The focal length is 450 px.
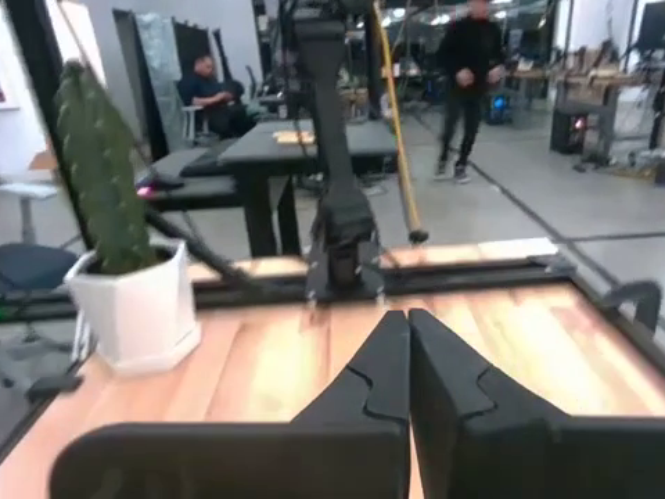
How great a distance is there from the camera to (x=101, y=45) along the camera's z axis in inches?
206.18

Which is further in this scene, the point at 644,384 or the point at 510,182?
the point at 510,182

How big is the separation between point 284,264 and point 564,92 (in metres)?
5.431

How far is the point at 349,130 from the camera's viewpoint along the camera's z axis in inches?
55.37

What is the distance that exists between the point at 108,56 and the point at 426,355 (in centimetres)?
620.5

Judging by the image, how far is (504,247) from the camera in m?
0.834

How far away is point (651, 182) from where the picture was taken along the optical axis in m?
3.820

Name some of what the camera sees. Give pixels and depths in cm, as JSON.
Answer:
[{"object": "white pot", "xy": [133, 319], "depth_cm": 55.3}]

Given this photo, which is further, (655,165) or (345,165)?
(655,165)

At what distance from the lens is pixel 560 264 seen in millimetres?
728

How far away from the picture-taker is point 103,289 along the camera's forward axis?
531mm

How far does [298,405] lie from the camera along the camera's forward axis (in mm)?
511

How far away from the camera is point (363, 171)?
1.136 metres

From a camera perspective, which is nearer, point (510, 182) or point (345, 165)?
point (345, 165)

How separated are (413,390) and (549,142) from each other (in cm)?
628.7

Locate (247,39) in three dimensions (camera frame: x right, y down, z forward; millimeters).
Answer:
(-998, -2478, 5361)

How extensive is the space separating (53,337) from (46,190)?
1.352 meters

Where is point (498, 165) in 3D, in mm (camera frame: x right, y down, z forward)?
(1821, -920, 4802)
